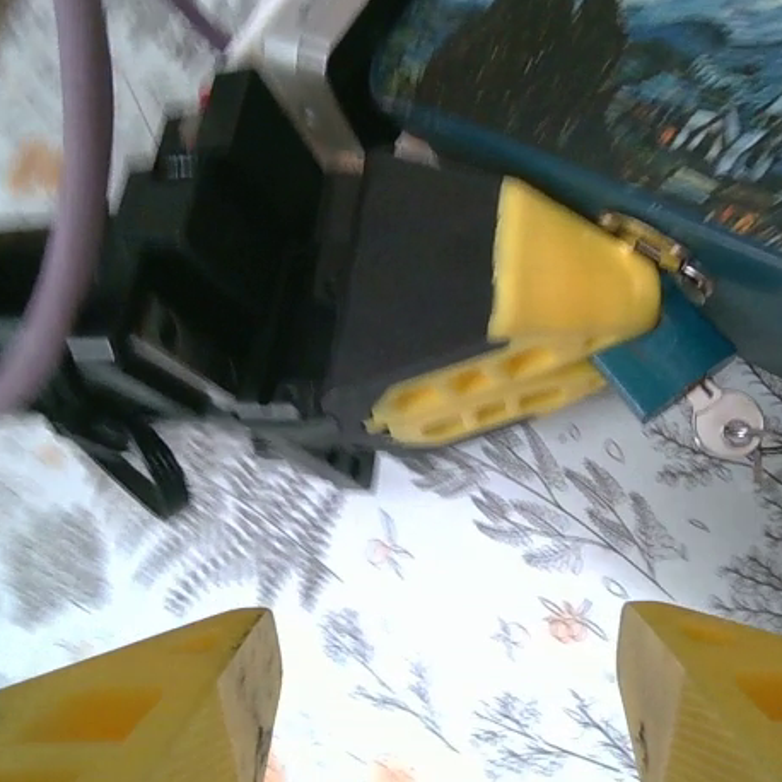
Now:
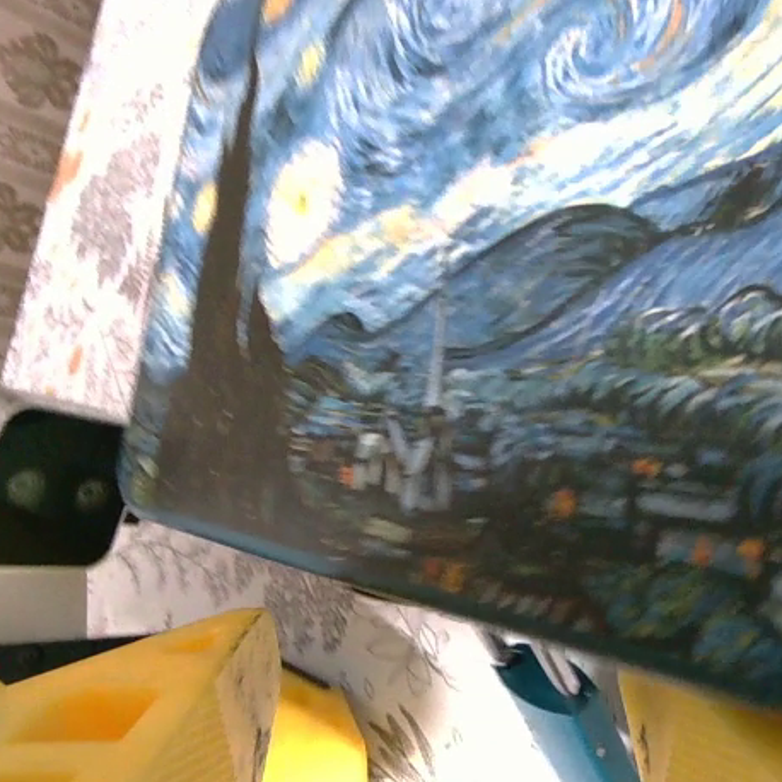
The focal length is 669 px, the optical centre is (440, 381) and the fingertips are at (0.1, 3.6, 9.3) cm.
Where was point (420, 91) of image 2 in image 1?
out of view
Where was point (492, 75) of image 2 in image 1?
out of view
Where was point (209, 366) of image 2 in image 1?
[525, 11]
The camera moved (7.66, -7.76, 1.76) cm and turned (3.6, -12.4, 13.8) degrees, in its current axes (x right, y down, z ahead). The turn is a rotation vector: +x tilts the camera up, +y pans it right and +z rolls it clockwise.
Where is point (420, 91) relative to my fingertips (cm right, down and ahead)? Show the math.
Match in image 1: out of view, so can't triangulate
Depth ~ 9.8 cm
Right of the camera = (x - centre x) * depth / focal length = (420 - 440) * 9.8 / 669 = -0.3 cm
Down from the camera = (y - centre y) * depth / focal length = (91 - 381) * 9.8 / 669 = -4.2 cm
From the fingertips = (right, down, depth) - fingertips = (-0.3, -4.2, 9.8) - (0.1, 3.6, 9.3) = (-0.4, -7.8, 0.5) cm
Between the fingers? no
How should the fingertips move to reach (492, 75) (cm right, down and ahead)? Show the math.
Match in image 1: out of view, so can't triangulate
Depth ~ 8.8 cm
Right of the camera = (x - centre x) * depth / focal length = (492 - 440) * 8.8 / 669 = 0.7 cm
Down from the camera = (y - centre y) * depth / focal length = (75 - 381) * 8.8 / 669 = -4.0 cm
From the fingertips = (right, down, depth) - fingertips = (0.7, -4.0, 8.8) - (0.1, 3.6, 9.3) = (0.6, -7.6, -0.5) cm
Between the fingers? no
